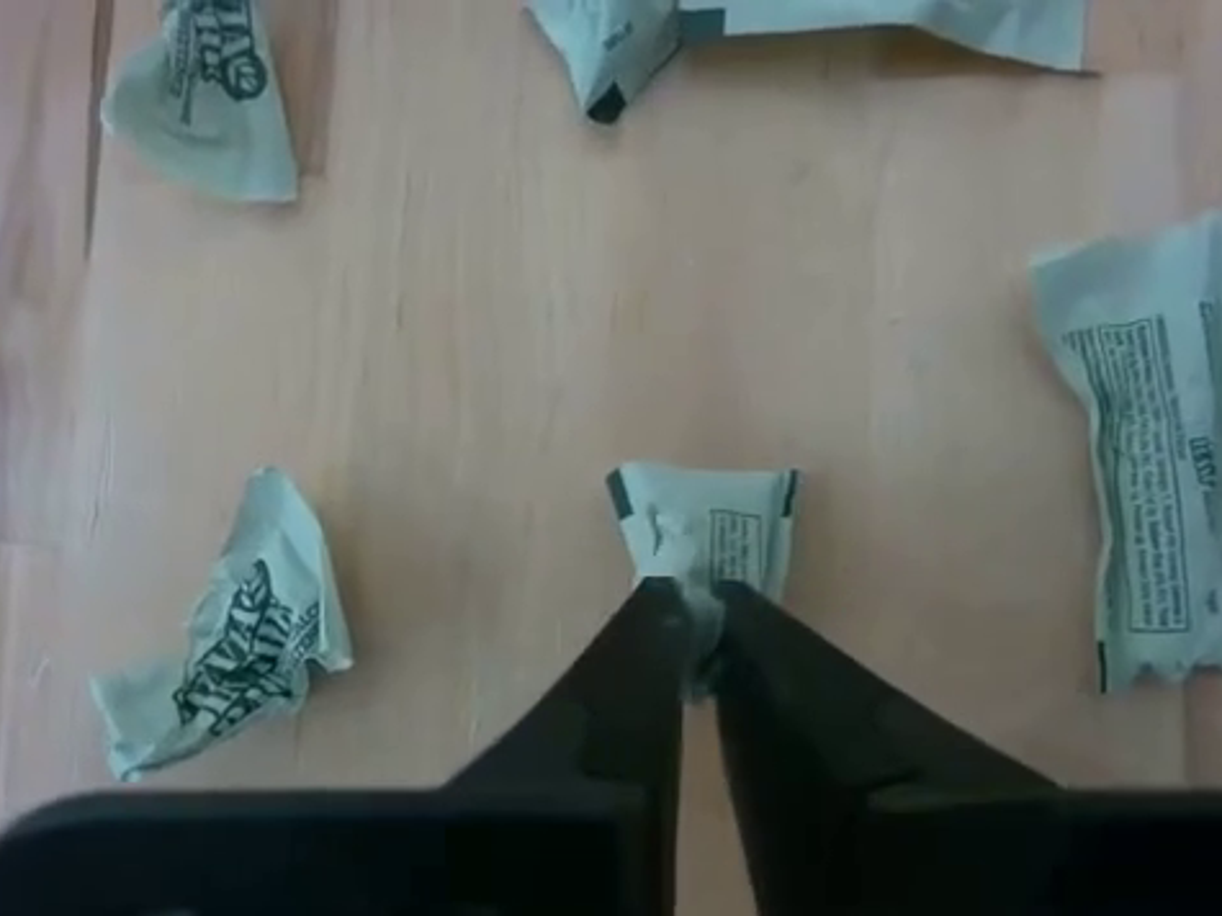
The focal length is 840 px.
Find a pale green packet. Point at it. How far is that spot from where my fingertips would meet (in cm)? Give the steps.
Where the fingertips would meet: at (699, 616), depth: about 11.0 cm
Pale green packet: at (1148, 299), depth: about 11.1 cm
Forward = object depth - fingertip depth = 11.1 - 11.0 = 0.1 cm
Right of the fingertips: about 6.1 cm
Down from the fingertips: about -4.2 cm
Straight-line distance = sqrt(forward^2 + right^2 + down^2) = sqrt(0.1^2 + 6.1^2 + (-4.2)^2) = 7.4 cm
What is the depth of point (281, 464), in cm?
13.5
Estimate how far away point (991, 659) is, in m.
0.115
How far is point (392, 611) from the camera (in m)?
0.130
